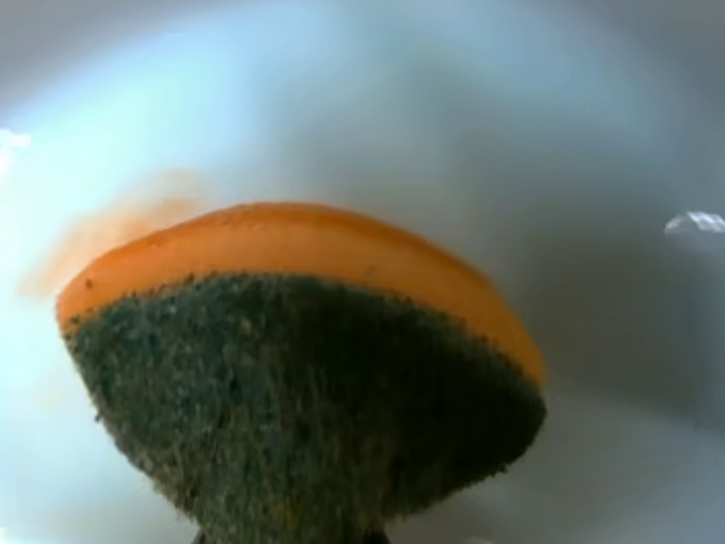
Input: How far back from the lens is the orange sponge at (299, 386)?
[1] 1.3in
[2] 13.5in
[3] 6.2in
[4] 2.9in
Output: 4
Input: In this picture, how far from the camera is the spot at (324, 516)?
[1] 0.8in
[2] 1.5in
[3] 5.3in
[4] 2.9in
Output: 4
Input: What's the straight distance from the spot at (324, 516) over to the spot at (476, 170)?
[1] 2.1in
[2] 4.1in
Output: 1
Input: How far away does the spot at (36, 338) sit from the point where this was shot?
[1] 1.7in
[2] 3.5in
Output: 2
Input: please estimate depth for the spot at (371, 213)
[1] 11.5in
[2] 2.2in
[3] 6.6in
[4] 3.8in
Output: 4
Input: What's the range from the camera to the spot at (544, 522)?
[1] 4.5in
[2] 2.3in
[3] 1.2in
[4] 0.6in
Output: 1
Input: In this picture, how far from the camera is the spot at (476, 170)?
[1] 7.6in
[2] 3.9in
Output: 2
